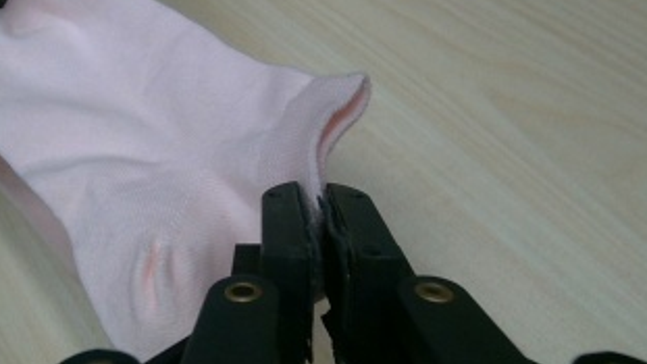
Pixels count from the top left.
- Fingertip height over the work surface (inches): 2.9
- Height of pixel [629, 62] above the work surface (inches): 0.0
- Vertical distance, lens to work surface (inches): 7.1
